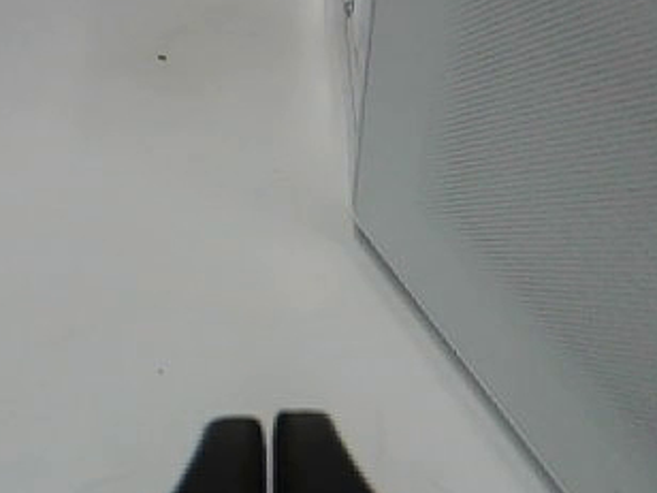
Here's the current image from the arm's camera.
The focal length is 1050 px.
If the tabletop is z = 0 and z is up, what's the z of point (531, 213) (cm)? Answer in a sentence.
It's 10.9 centimetres up.
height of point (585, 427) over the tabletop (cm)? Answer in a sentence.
It's 4.8 centimetres up.
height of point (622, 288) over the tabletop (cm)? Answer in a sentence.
It's 11.5 centimetres up.
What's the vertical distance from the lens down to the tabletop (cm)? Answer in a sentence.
The camera is at 35.9 centimetres.
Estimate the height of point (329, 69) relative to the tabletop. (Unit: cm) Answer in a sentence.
It's 0.0 centimetres up.
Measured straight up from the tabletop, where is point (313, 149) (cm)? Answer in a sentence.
Its height is 0.0 centimetres.
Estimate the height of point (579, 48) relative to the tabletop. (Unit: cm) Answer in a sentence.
It's 17.5 centimetres up.
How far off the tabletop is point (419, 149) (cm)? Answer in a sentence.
Its height is 8.5 centimetres.
